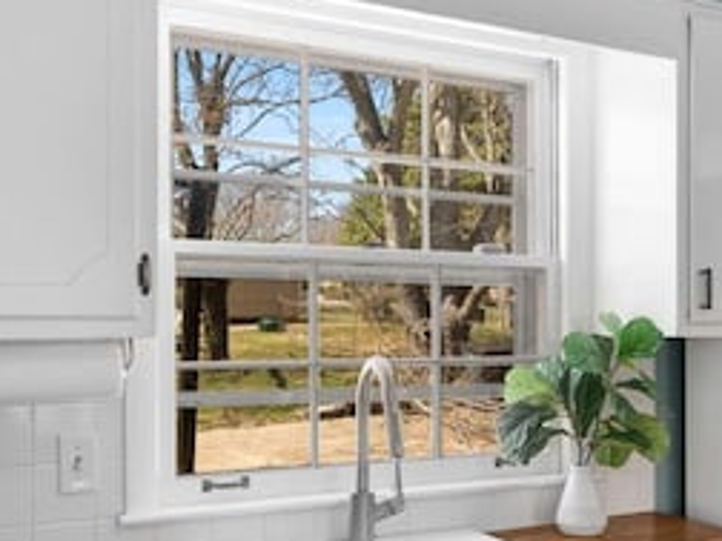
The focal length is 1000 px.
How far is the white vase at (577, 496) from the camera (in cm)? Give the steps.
Opposite edges: (580, 464), (580, 537)
True span ≈ 17.6 cm
Span in the image = 537 − 464 = 73 px
Distance = focal length × true span ÷ span in the image = 1000 × 17.6 ÷ 73 = 241.1 cm
